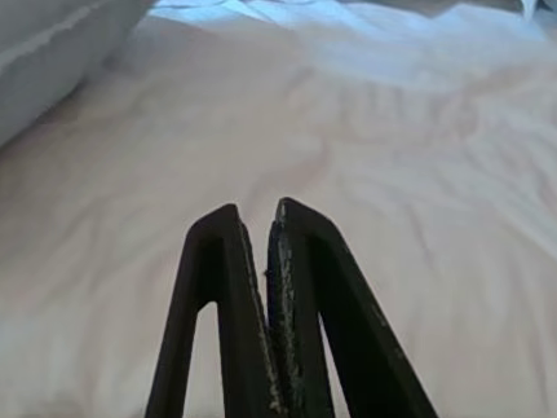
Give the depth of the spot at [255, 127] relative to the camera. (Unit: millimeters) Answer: 680 mm.
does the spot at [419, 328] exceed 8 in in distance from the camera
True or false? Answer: True.
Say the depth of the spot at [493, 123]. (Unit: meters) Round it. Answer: 0.72 m.
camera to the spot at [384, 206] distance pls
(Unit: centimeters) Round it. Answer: 56 cm.
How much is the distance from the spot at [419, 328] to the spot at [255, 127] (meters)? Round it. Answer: 0.27 m.
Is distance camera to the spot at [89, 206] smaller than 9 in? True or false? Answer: False.
